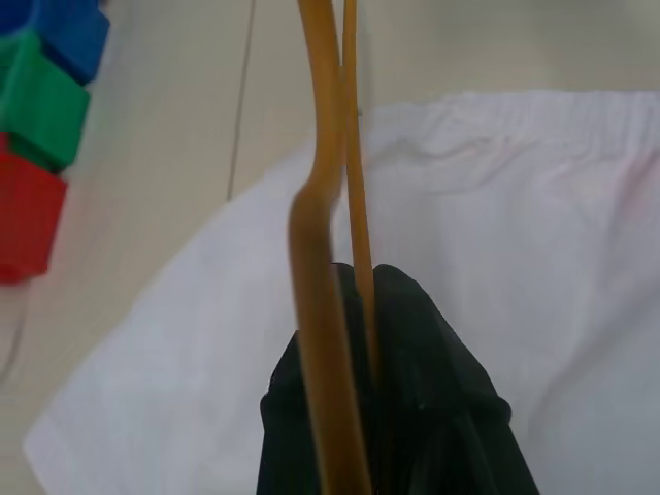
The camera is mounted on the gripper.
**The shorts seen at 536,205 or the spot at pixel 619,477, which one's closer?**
It's the spot at pixel 619,477.

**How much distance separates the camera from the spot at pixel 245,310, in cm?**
Roughly 24.7 centimeters.

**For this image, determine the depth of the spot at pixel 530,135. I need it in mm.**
Maybe 217 millimeters.

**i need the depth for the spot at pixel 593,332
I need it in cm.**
It's roughly 17.2 centimeters from the lens.

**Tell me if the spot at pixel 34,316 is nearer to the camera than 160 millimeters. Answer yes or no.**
No.

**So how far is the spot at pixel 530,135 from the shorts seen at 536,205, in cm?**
I get 4.4 centimeters.

